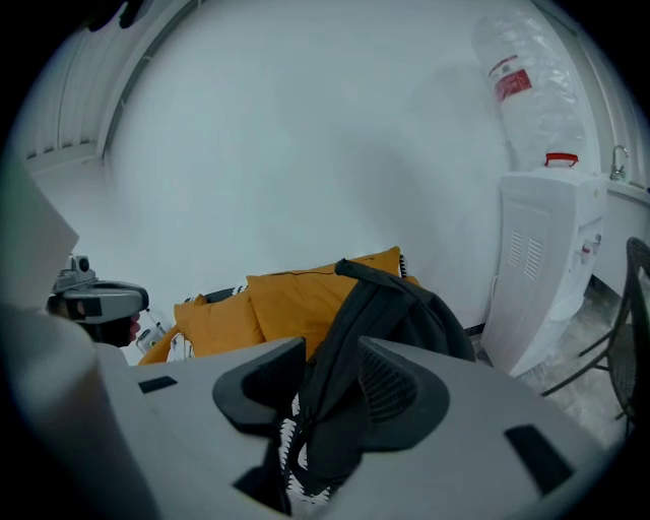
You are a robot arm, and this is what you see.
the spot at (347, 167) distance from lens: 0.478 meters
the spot at (264, 182) distance from lens: 0.559 meters
the spot at (403, 199) distance from lens: 0.480 meters
the spot at (368, 201) distance from lens: 0.512 meters
